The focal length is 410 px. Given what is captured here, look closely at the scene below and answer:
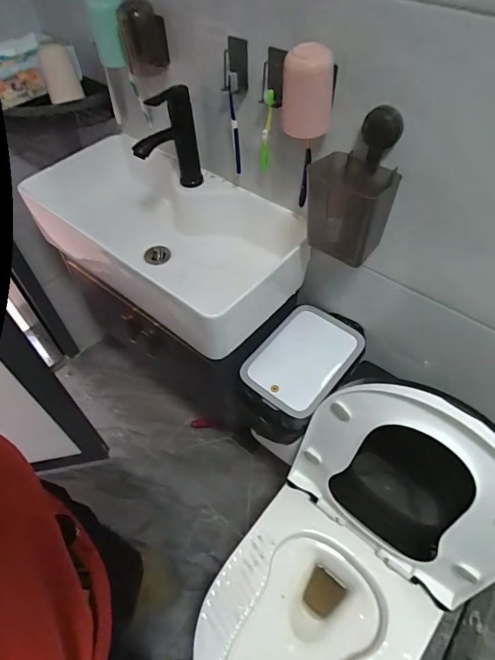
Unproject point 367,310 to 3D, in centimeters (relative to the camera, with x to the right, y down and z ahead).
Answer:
(25.2, -4.1, 86.1)

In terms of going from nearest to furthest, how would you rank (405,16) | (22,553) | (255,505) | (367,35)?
1. (22,553)
2. (405,16)
3. (367,35)
4. (255,505)

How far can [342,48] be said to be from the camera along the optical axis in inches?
22.85

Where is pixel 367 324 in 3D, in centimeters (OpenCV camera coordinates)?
(25.8, -1.3, 88.9)

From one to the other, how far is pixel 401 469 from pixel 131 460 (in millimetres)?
875

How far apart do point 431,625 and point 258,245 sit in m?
0.85

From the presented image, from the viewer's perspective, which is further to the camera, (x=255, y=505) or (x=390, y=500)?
(x=255, y=505)

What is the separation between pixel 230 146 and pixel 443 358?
1.937ft

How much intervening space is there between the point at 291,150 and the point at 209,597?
35.05 inches

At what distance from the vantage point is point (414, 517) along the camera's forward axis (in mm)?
844

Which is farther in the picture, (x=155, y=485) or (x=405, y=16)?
(x=155, y=485)

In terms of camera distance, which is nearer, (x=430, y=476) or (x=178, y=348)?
(x=430, y=476)

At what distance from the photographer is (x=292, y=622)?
962mm

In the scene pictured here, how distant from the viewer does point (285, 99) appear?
599 mm

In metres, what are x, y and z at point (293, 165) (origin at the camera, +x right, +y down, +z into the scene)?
(0.079, -0.283, 0.706)

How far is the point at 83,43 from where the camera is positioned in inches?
32.71

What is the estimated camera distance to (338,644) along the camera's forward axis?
87.0cm

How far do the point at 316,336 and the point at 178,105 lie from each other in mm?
522

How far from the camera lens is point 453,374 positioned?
2.671ft

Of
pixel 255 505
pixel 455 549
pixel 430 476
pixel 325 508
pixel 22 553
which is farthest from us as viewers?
pixel 255 505

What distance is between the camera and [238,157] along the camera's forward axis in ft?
2.62

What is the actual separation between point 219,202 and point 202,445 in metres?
0.86

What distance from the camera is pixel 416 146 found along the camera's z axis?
60.4 cm
